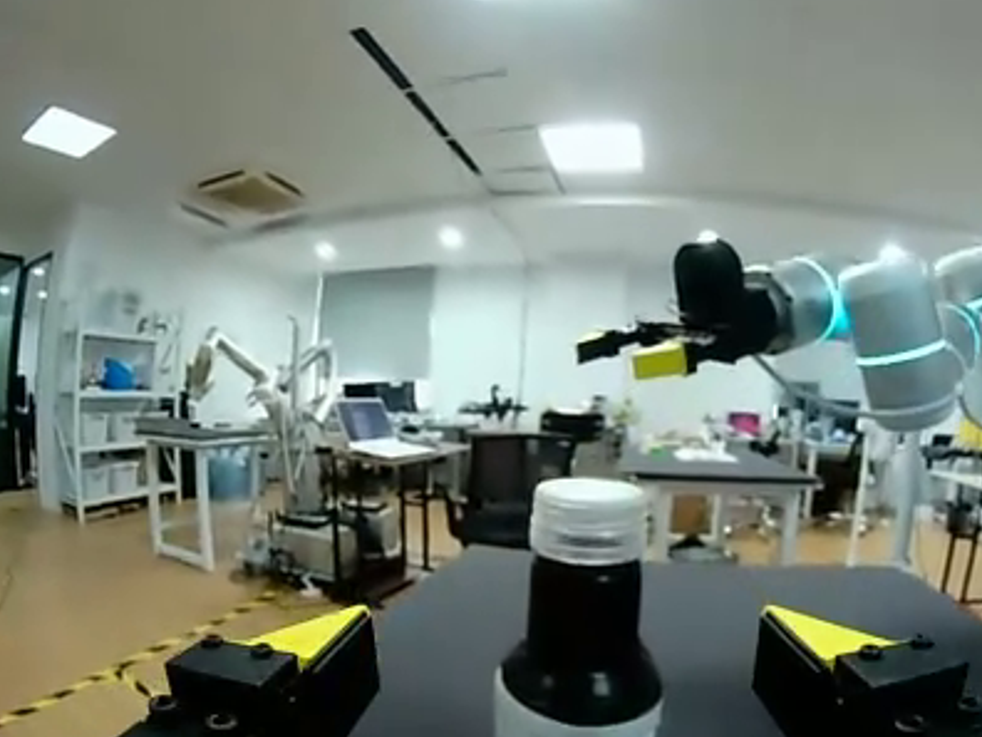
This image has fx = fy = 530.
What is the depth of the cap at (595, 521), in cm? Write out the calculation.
True span ≈ 3.5 cm
Edges: (532, 518), (646, 525)
Apparent span = √((646 - 532)² + (525 - 518)²) = 114 px
Distance from the camera = focal length · true span / apparent span = 530 · 3.5 / 114 = 16.3 cm
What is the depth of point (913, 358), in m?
0.407
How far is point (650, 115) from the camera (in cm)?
220.0
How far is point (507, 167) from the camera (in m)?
2.818
